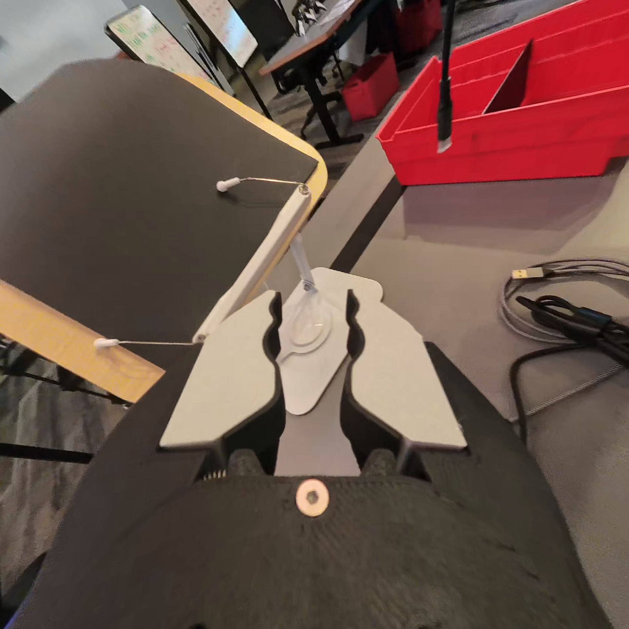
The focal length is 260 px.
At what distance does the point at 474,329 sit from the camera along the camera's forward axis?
299 mm

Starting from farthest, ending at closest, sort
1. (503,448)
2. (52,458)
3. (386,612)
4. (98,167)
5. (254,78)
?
1. (254,78)
2. (52,458)
3. (98,167)
4. (503,448)
5. (386,612)

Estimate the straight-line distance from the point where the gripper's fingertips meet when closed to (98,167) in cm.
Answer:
30.5

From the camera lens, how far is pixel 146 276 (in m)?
0.255

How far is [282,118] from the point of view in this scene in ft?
12.224

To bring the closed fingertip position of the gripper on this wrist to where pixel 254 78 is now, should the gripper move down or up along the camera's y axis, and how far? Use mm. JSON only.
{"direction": "up", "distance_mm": 4381}

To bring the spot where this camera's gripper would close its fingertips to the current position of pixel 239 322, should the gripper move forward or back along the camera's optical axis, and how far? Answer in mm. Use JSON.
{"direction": "back", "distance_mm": 41}

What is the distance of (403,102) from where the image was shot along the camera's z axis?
444mm

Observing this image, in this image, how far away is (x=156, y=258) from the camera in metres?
0.260

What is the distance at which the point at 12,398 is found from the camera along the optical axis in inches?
127.26

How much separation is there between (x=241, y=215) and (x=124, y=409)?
87.29 inches

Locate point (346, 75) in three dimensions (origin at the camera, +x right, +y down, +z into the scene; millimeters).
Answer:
(375, -2837, 3133)

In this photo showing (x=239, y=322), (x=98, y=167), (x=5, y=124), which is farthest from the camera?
(x=5, y=124)

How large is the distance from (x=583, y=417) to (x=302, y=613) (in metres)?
0.294

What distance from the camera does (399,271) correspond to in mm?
394

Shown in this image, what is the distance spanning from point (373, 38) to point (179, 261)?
12.468 ft

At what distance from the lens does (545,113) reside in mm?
286

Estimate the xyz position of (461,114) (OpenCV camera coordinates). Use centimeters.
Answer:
(27.8, -37.9, 50.1)

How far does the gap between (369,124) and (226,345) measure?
280.9cm

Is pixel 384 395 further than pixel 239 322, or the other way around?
pixel 239 322

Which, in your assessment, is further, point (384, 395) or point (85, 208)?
point (85, 208)

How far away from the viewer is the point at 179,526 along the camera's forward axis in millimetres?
45

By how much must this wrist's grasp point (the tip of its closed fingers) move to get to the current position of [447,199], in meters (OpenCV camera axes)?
(0.211, -0.172, 0.277)

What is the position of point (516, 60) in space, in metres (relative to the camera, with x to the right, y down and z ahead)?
(0.311, -0.392, 0.407)

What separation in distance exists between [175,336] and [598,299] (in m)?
0.407

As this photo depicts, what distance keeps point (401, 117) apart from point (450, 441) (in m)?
0.547

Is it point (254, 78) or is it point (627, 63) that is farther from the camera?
point (254, 78)
